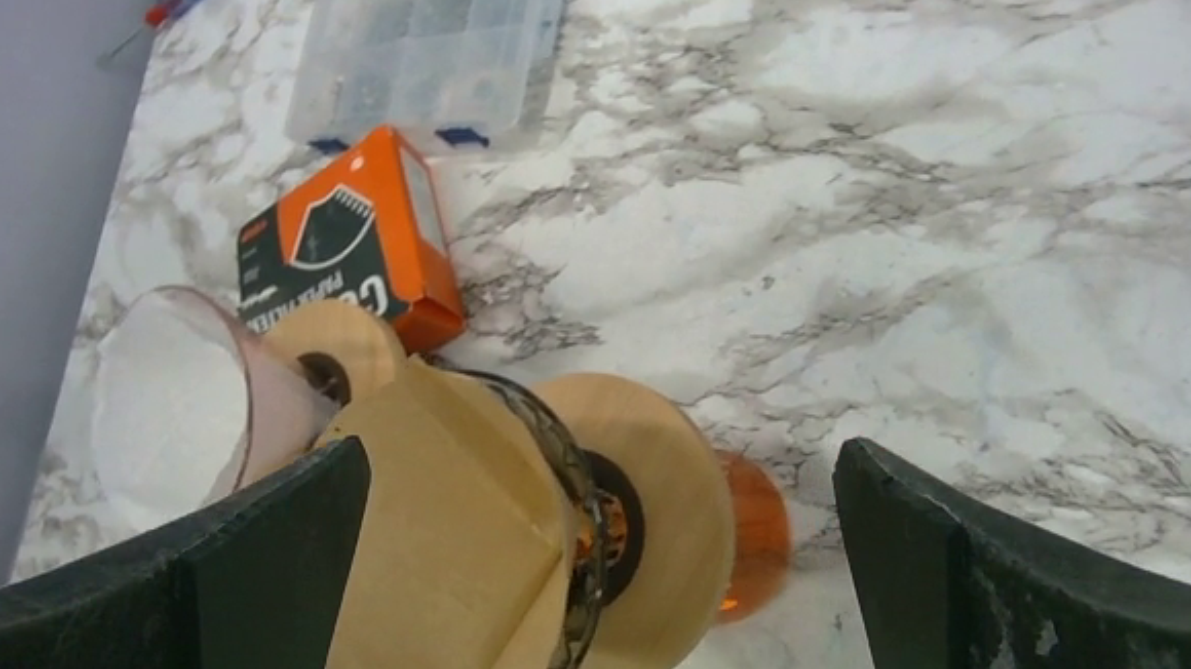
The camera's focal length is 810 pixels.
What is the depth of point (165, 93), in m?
0.743
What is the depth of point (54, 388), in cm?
76.5
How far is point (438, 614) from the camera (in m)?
0.210
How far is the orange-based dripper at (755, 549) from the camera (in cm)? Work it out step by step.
True size ≈ 7.4 cm
Endpoints: (755, 462), (755, 610)
Apparent size = 610 - 462 = 148 px
Distance = focal length · true size / apparent size = 810 · 7.4 / 148 = 40.5 cm
